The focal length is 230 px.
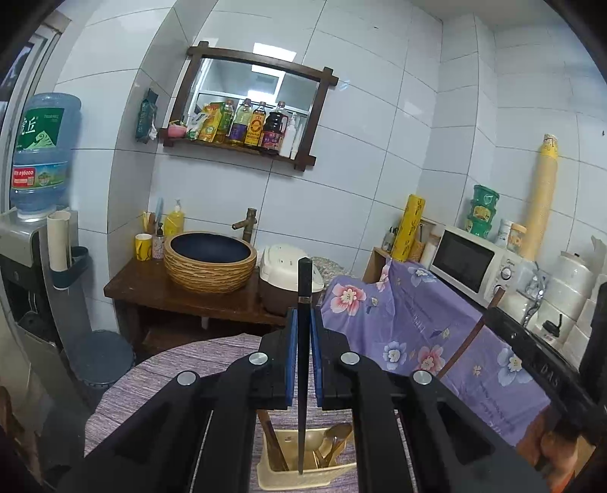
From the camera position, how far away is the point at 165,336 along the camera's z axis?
831 mm

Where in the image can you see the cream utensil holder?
[304,479]

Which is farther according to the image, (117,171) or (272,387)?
(117,171)

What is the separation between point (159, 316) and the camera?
91.0cm

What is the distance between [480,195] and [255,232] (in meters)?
1.117

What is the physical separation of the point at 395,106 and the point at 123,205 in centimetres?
145.2

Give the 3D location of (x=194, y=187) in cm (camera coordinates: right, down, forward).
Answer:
(-52.6, -32.3, 99.5)

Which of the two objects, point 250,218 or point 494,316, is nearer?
point 494,316

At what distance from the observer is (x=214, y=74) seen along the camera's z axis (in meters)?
0.825

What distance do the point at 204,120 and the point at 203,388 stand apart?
1.067 metres

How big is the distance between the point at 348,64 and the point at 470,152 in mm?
801

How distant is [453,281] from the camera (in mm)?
870

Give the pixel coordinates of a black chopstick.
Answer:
(304, 288)

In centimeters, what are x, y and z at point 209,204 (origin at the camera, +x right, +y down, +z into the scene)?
(-45.8, -24.4, 104.5)

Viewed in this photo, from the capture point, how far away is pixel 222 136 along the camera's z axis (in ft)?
2.896

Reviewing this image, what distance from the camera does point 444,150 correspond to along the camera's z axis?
3.522 ft

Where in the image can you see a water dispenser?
(42, 159)

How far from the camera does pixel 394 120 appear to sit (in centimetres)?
110.5

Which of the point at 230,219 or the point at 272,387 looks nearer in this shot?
the point at 272,387

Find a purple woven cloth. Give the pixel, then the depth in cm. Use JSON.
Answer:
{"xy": [182, 364], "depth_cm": 46.5}

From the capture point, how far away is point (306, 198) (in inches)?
45.65

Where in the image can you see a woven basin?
(211, 262)
